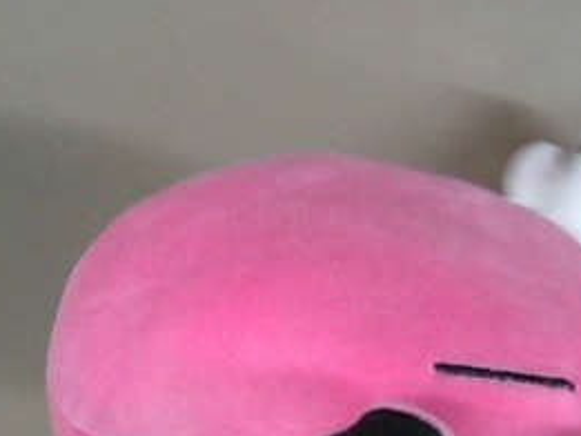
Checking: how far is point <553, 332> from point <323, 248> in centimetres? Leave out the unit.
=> 5.7
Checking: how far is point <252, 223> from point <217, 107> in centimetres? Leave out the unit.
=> 34.6
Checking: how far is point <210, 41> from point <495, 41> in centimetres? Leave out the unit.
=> 17.6
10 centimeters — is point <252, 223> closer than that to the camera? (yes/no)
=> no
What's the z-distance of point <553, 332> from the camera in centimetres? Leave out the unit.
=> 19.3
